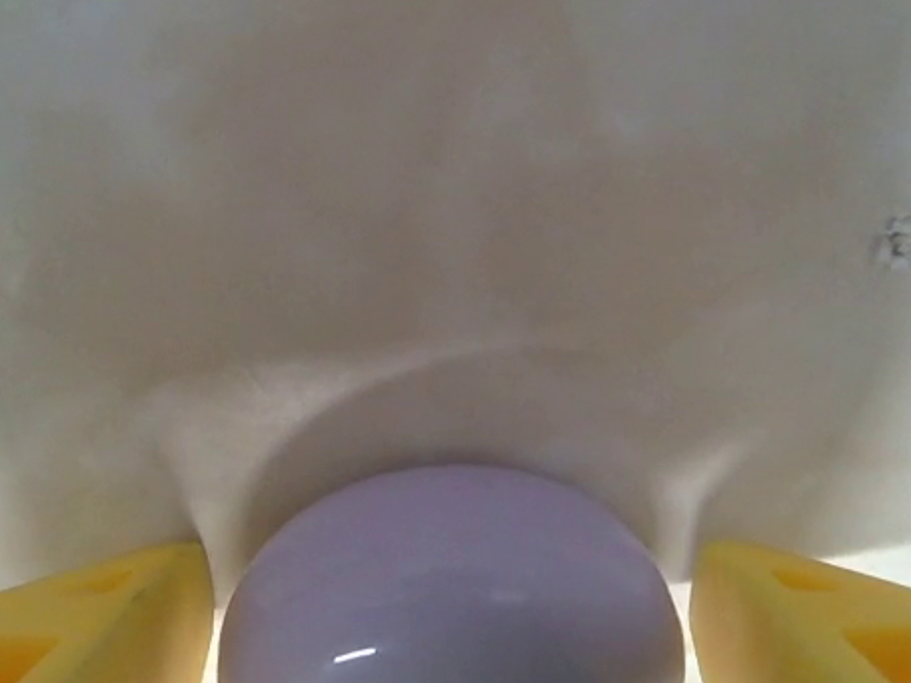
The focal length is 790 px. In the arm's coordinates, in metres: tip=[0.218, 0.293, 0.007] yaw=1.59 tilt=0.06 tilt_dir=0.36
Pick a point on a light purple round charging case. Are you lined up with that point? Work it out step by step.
Light purple round charging case: at (440, 608)
Spot straight below the gripper: (453, 578)
Offset right in the image ~ -0.002 m
Offset up in the image ~ 0.012 m, ignoring height (the point only appears below the landing spot because of the viewpoint)
Image right, in the arm's axes = (cos(yaw), sin(yaw)) = (cos(1.59), sin(1.59)) = (-0.019, 1.000)
Image up, in the arm's axes = (-sin(yaw), cos(yaw)) = (-1.000, -0.019)
Move = offset right * image right + offset up * image up = -0.002 * (-0.019, 1.000) + 0.012 * (-1.000, -0.019) = (-0.012, -0.002) m
New position = tip + move = (0.218, 0.293) + (-0.012, -0.002) = (0.206, 0.291) m
Length of the move = sqrt((-0.012)**2 + (-0.002)**2) = 0.012 m
Lined up (within 0.02 m)? 0.012 < 0.02, so yes
